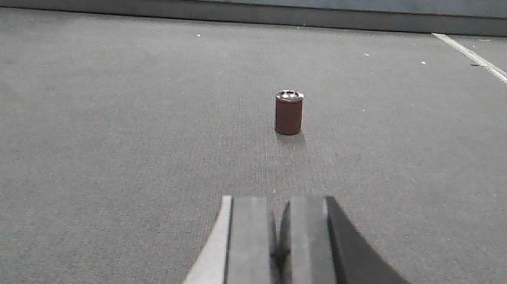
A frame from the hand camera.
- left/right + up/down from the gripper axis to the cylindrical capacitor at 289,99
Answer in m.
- 0.016 m to the right, then 0.082 m down.
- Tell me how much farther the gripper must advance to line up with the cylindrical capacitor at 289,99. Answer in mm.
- 332 mm.
